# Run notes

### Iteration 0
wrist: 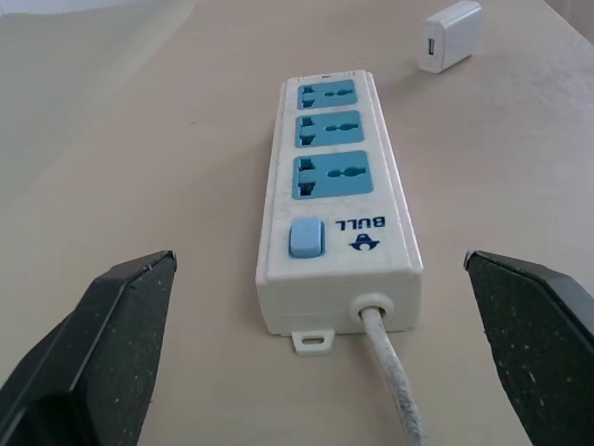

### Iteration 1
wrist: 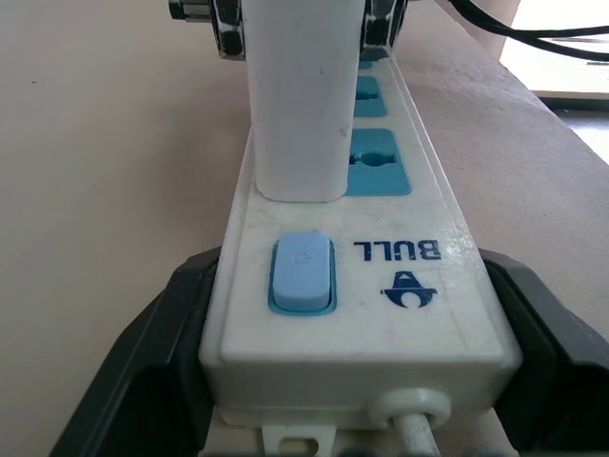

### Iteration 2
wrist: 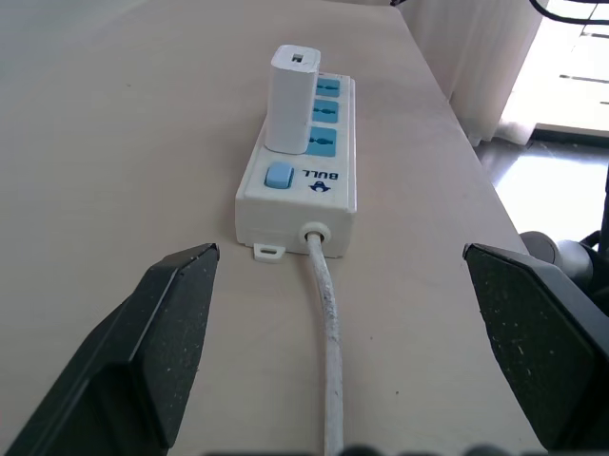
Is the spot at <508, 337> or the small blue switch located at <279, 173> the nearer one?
spot at <508, 337>
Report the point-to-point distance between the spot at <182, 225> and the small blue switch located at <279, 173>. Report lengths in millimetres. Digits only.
58
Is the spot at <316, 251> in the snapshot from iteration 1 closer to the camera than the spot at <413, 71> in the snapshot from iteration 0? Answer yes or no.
yes
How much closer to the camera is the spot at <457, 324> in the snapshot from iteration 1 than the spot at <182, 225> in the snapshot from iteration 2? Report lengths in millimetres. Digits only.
125
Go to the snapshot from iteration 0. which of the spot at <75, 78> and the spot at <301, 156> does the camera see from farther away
spot at <75, 78>
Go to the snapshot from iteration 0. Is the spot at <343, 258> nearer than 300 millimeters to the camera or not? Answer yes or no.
yes
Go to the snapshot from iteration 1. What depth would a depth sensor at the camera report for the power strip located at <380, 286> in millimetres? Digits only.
74
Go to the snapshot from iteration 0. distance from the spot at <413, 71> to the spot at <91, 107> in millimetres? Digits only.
255
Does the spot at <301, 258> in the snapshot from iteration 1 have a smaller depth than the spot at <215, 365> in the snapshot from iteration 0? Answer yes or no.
yes
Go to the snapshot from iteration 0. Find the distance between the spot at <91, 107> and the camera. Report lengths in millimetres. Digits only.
357
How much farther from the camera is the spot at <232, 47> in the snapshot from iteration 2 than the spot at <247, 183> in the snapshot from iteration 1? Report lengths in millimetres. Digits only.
284
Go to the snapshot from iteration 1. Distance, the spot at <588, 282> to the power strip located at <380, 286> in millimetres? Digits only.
82
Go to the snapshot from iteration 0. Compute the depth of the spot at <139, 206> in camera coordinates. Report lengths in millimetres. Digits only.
239
